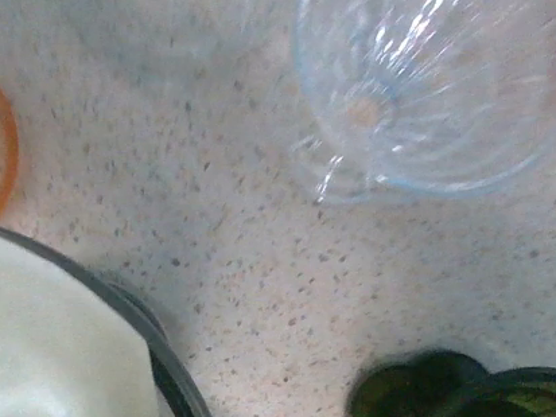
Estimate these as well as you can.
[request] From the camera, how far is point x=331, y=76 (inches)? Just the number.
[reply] 11
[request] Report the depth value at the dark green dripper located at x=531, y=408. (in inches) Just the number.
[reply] 8
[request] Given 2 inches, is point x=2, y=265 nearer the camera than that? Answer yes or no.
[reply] no
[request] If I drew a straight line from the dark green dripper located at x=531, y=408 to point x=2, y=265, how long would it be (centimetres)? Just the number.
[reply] 20
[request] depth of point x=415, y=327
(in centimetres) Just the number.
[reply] 26
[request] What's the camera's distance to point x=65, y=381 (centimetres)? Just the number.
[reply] 10
